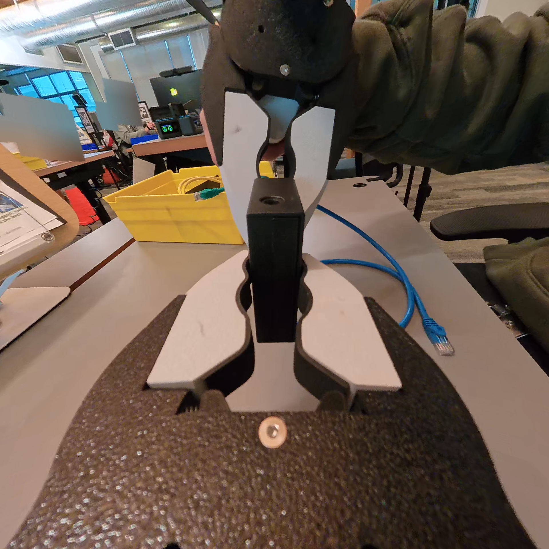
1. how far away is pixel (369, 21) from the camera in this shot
186 mm
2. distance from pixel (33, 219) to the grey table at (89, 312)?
140 mm
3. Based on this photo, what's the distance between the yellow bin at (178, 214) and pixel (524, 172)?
3397 mm
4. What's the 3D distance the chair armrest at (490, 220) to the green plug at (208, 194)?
480 mm
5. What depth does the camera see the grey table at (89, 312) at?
333 mm
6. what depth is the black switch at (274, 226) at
95 mm
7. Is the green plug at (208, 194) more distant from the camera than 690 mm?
no
